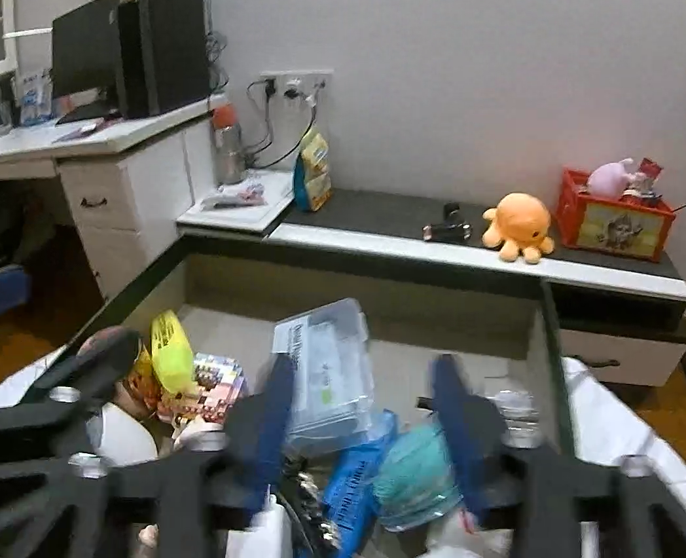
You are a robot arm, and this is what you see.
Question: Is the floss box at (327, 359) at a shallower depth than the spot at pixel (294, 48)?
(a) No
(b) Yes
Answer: (b) Yes

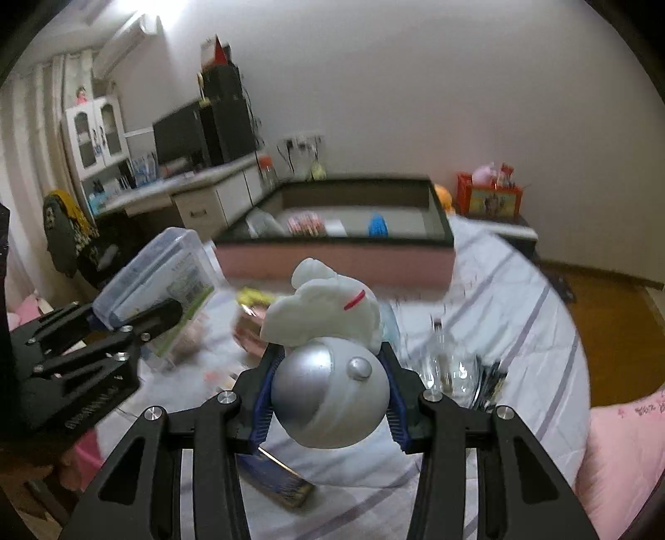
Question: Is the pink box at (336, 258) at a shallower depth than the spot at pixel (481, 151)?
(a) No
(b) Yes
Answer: (b) Yes

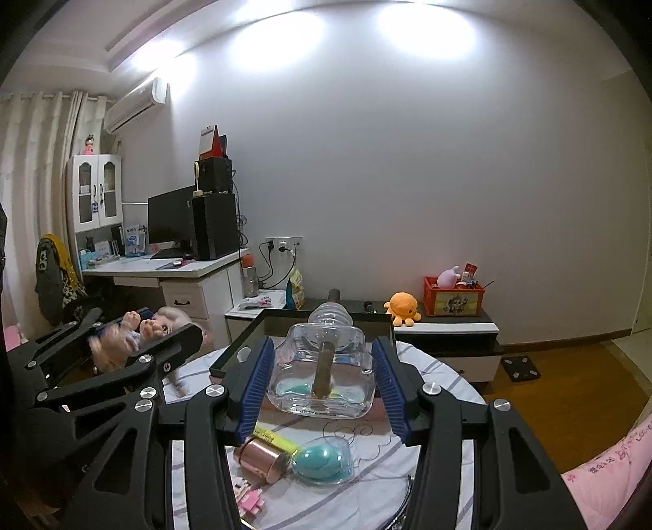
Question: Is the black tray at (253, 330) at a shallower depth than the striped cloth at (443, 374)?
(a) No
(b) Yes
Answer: (a) No

